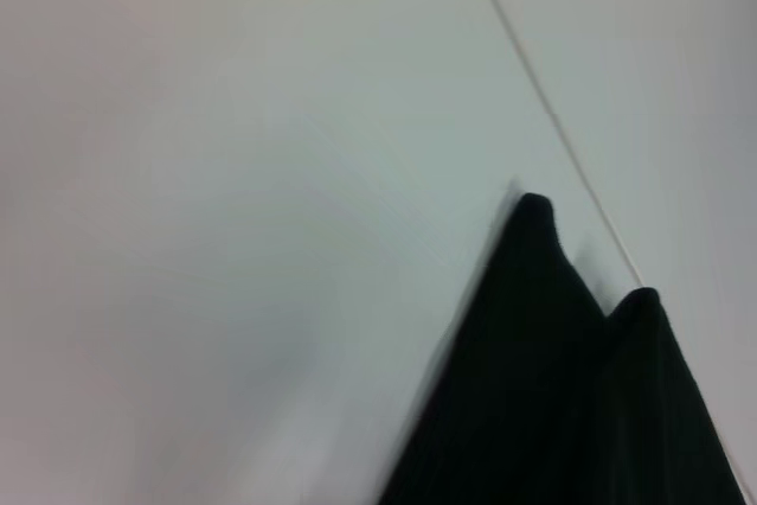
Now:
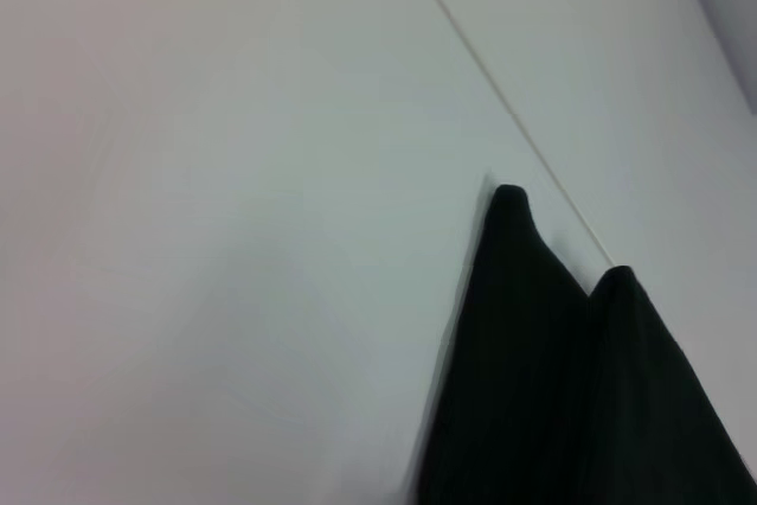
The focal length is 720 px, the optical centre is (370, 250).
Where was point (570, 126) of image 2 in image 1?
[616, 136]
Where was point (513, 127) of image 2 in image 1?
[552, 132]
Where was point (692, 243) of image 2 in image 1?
[735, 270]
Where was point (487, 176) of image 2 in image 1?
[513, 181]
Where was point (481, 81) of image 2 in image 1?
[523, 81]
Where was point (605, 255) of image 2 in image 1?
[635, 273]
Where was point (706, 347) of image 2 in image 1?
[733, 380]
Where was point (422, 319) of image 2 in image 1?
[418, 325]
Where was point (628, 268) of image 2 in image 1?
[654, 291]
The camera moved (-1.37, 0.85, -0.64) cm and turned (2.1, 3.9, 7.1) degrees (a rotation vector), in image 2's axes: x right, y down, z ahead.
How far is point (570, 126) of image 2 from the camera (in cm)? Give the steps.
Match in image 1: (616, 136)
Lens distortion: small
With the camera's turn undone = (616, 136) rotated by (-2.1, -3.9, -7.1) degrees = (547, 139)
Parallax in x = 547 − 570 = -23 px
Pixels from centre = 547 − 370 = 177 px
Depth = (focal length × move right − pixels from centre × move ahead) ÷ parallax = (720 × (-1.37) − 177 × (-0.64)) ÷ (-23) = (-986.4 − (-113.28)) ÷ (-23) = -873.12 ÷ (-23) = 38.0 cm
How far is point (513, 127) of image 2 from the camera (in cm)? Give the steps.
Match in image 1: (552, 132)
Lens distortion: small
With the camera's turn undone = (552, 132) rotated by (-2.1, -3.9, -7.1) degrees = (486, 142)
Parallax in x = 486 − 513 = -27 px
Pixels from centre = 486 − 370 = 116 px
Depth = (focal length × move right − pixels from centre × move ahead) ÷ parallax = (720 × (-1.37) − 116 × (-0.64)) ÷ (-27) = (-986.4 − (-74.24)) ÷ (-27) = -912.16 ÷ (-27) = 33.8 cm
